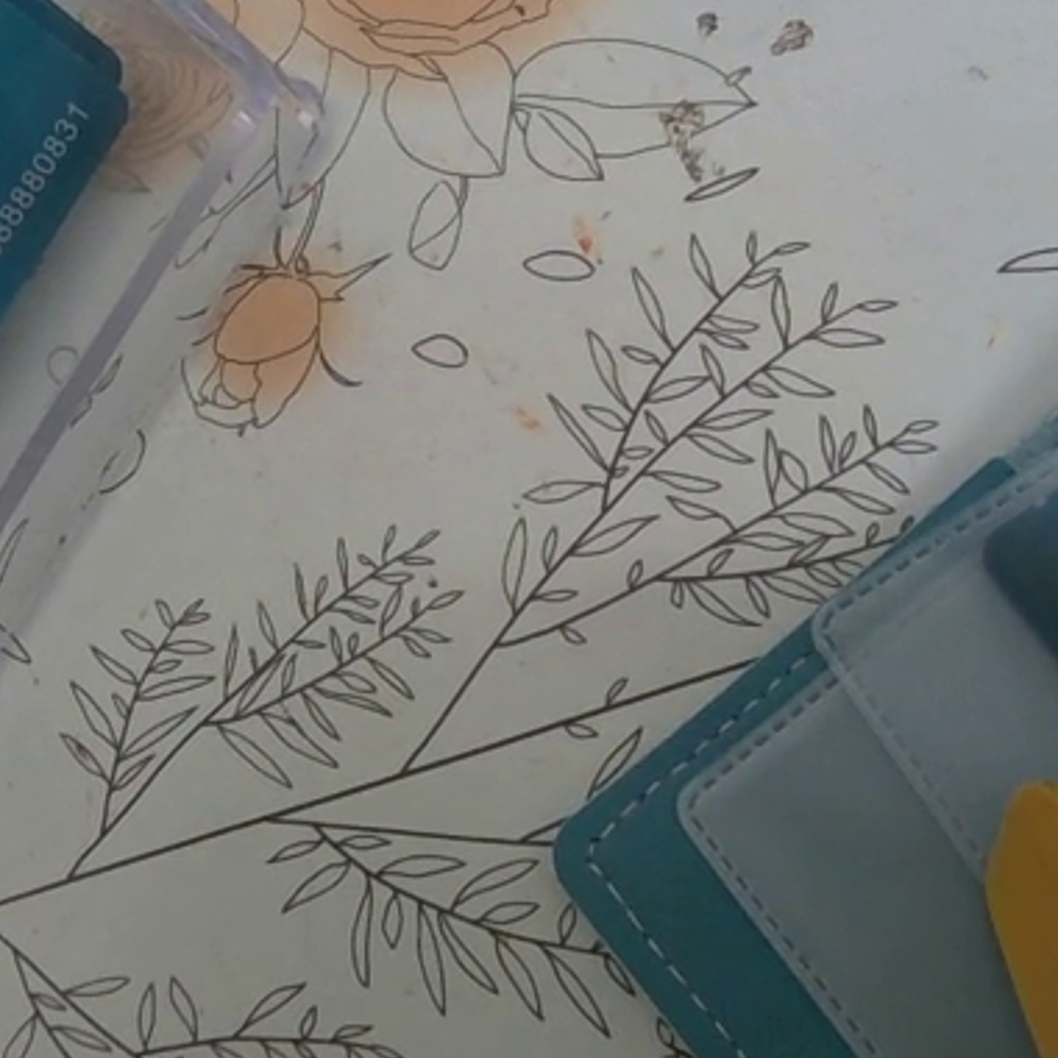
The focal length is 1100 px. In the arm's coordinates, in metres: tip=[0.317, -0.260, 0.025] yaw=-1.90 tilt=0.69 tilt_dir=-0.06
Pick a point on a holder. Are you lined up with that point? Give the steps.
Holder: at (867, 800)
Where the gripper would land if lowered vertically: (498, 819)
Gap right in the image ≈ 0.035 m
Gap up in the image ≈ 0.002 m
Image right, in the arm's axes = (cos(yaw), sin(yaw)) = (cos(-1.90), sin(-1.90)) = (-0.323, -0.946)
Image up, in the arm's axes = (-sin(yaw), cos(yaw)) = (0.946, -0.323)
Move = gap right × image right + gap up × image up = 0.035 × (-0.323, -0.946) + 0.002 × (0.946, -0.323) = (-0.009, -0.034) m
Goal = tip + move = (0.317, -0.260) + (-0.009, -0.034) = (0.308, -0.294) m
Distance to move = √((-0.009)² + (-0.034)²) = 0.035 m
Lined up (within 0.02 m)? 0.035 ≥ 0.02, so no
